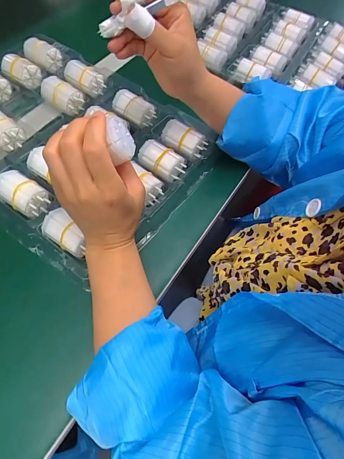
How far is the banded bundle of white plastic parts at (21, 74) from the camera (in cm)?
48.7
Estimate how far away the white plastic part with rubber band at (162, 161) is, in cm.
40.9
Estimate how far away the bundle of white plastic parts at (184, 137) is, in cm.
42.9
